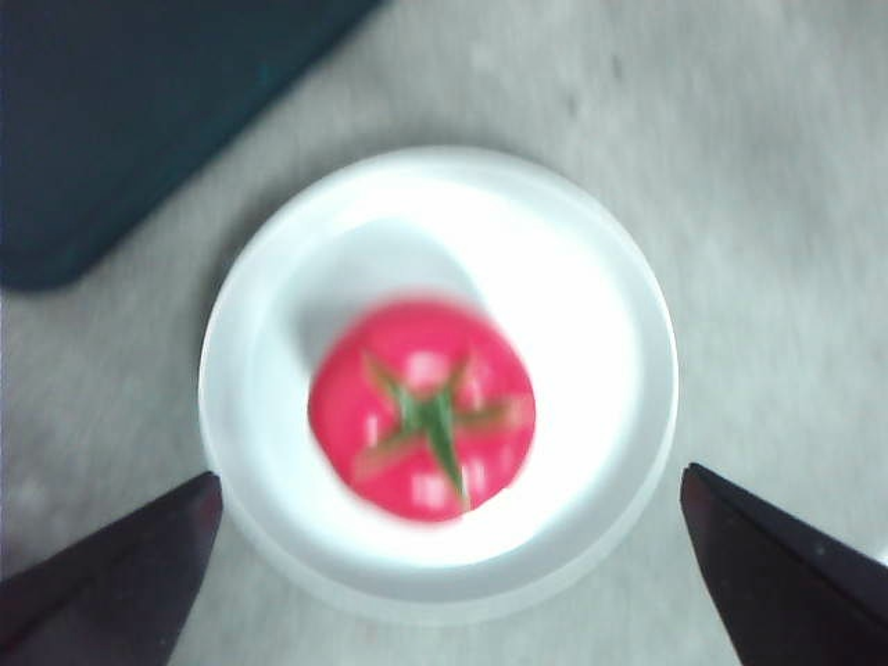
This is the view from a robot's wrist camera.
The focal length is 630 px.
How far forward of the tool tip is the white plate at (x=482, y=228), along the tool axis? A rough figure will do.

Something like 6 in.

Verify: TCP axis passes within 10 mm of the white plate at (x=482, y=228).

No.

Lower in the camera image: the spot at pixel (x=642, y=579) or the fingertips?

The spot at pixel (x=642, y=579) is lower in the camera image.

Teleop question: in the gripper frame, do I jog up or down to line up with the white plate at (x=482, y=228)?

The gripper should go up.

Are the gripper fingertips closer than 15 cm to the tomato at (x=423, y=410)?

Yes.

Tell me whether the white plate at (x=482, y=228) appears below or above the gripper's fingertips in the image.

The white plate at (x=482, y=228) appears above the gripper's fingertips in the image.

